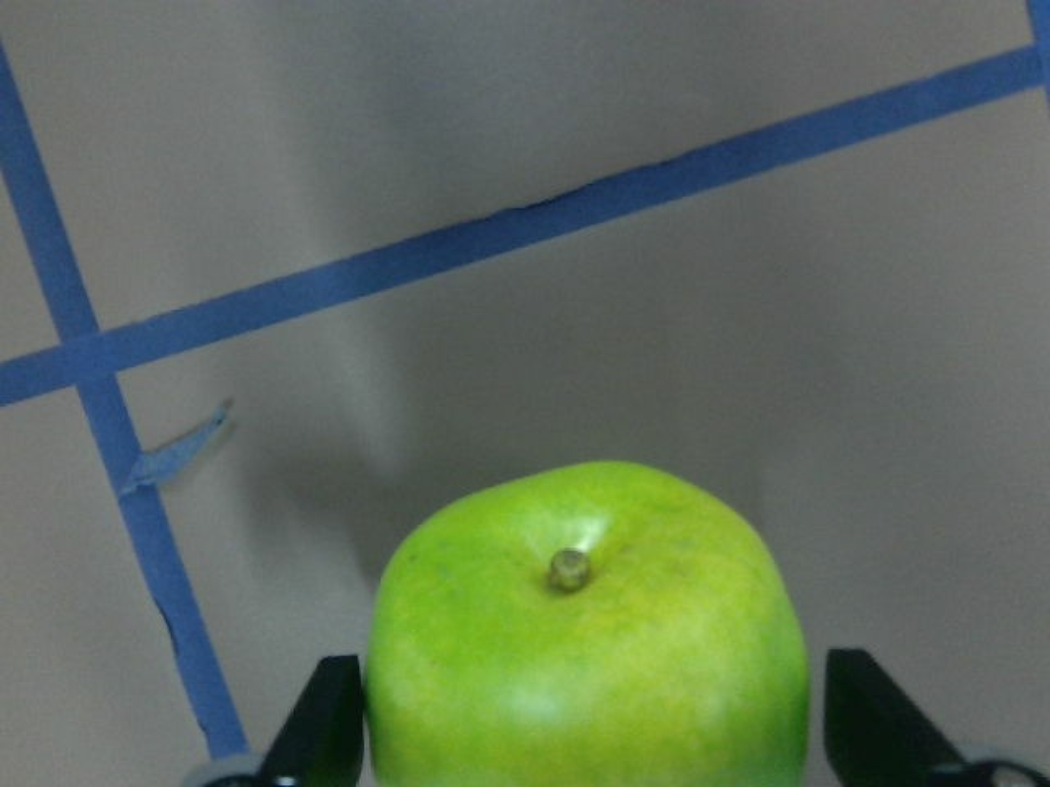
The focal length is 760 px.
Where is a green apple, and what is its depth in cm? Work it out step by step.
Pixel: (584, 627)
Edges: (373, 624), (798, 624)
Size in the image = 798 - 373 = 425 px
True size ≈ 7.4 cm
Distance from the camera = focal length · true size / size in the image = 760 · 7.4 / 425 = 13.2 cm
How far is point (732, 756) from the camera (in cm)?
11.7
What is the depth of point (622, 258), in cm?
17.7
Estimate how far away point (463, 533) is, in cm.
13.9
